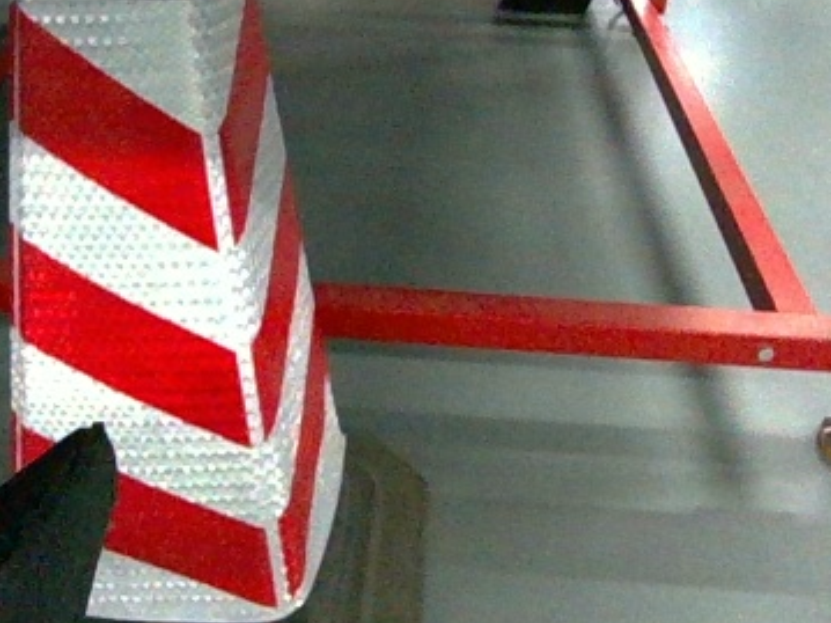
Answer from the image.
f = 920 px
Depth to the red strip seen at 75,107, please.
48.0 centimeters
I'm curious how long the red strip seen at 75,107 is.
12.1 centimeters
